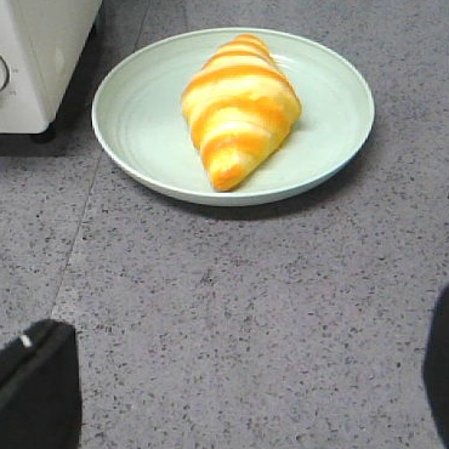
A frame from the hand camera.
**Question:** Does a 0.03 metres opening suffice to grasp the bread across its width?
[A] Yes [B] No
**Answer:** [B] No

